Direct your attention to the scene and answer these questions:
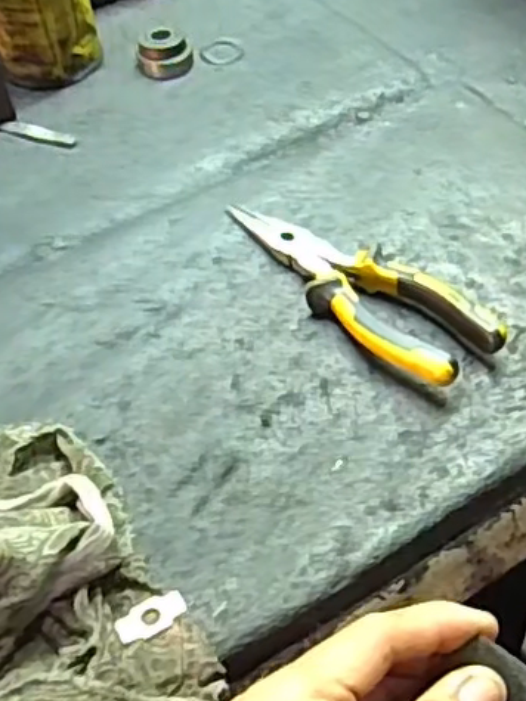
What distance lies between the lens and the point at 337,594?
1.258 feet

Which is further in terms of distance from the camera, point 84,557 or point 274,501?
point 274,501

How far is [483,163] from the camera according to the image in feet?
1.89

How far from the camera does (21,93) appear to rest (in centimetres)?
66.8

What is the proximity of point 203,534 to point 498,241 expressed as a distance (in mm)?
255

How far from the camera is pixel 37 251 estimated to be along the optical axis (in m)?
0.55

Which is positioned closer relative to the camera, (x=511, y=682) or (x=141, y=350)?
(x=511, y=682)

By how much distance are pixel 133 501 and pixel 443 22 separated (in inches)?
18.95

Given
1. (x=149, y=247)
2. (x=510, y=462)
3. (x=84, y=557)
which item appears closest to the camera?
(x=84, y=557)

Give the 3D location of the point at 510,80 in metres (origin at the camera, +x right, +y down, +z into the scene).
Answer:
(0.182, -0.198, 0.629)

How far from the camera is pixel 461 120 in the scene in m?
0.61

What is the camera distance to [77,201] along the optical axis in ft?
1.89

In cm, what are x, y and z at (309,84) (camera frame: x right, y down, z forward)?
(3.5, -19.4, 64.3)

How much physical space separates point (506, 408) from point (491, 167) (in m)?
0.20

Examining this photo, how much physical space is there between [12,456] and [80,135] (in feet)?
0.89

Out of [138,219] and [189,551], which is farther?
[138,219]

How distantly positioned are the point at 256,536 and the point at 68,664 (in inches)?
3.98

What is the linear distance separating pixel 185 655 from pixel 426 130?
0.40 meters

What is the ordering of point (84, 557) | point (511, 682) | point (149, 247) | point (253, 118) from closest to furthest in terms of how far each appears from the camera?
point (511, 682)
point (84, 557)
point (149, 247)
point (253, 118)

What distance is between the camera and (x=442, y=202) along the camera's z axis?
54.5cm

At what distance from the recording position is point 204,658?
0.37 meters

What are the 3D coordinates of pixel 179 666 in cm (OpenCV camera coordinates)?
(-3.6, 13.6, 36.5)

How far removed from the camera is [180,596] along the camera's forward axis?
389mm
